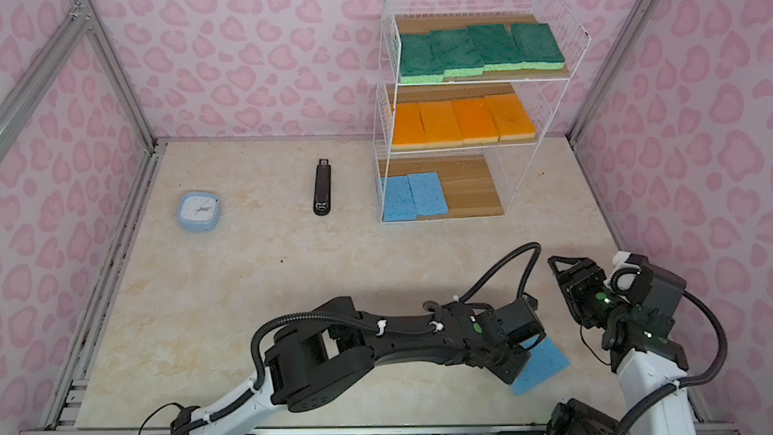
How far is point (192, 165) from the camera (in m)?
1.190
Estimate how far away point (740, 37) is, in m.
0.766
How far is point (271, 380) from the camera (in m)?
0.554
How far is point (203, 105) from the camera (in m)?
1.182
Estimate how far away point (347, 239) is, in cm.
102.7
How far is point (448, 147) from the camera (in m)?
0.875
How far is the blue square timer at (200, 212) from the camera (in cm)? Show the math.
Opposite edges: (177, 212), (222, 212)
True size ≈ 10.5 cm
Size in the image = 222 − 177 = 45 px
Focal length ≈ 450 px
Distance from the camera = focal length × true size / size in the image = 450 × 10.5 / 45 = 105.0 cm
